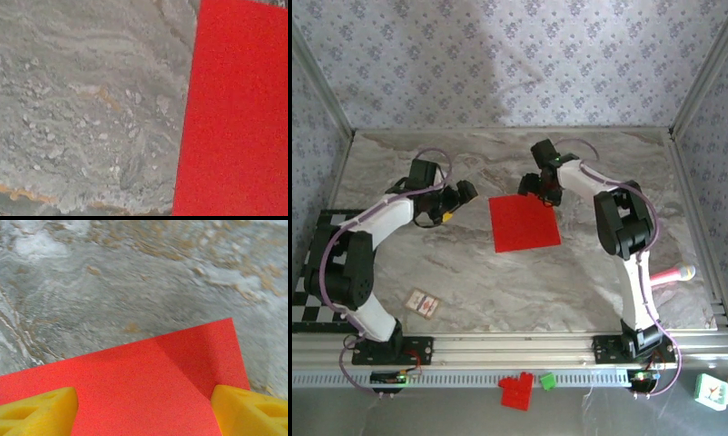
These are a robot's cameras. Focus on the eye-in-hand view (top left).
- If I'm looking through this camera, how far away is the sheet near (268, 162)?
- 0.251 meters.
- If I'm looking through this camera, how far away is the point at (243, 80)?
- 0.220 meters.
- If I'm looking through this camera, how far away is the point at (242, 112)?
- 0.225 meters.
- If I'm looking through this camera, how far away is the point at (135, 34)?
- 0.174 meters.
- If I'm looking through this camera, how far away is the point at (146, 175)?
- 0.197 meters.
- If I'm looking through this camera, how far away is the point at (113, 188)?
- 0.187 meters.
